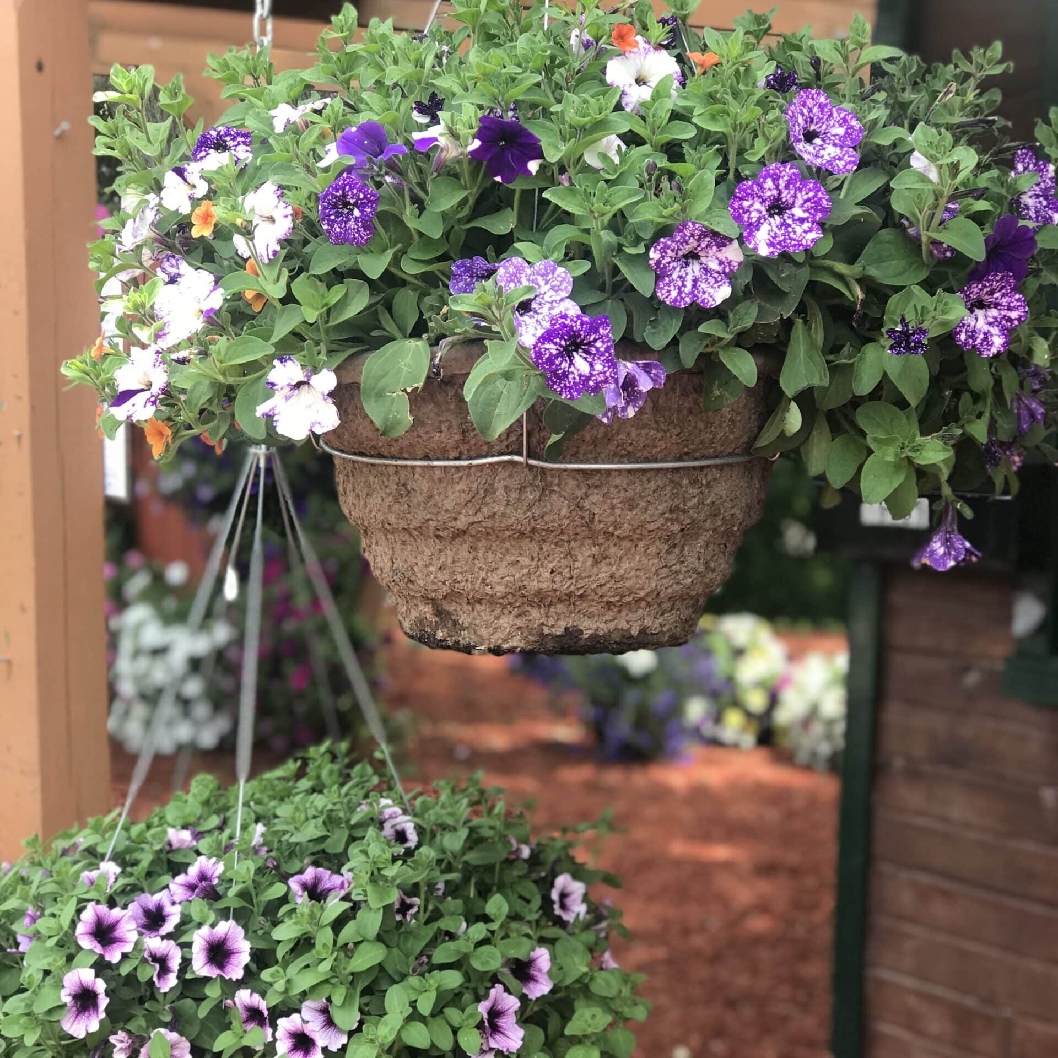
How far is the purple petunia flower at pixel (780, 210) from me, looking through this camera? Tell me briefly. The depth is 44.0 inches.
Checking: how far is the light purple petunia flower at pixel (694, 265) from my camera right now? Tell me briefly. I'd estimate 44.3 inches.
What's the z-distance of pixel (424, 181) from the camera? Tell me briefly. Looks like 46.1 inches.
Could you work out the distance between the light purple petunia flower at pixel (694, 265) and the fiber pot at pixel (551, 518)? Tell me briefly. Roughly 8.1 inches.
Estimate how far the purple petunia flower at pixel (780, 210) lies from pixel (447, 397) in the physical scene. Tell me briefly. I'd say 10.1 inches.
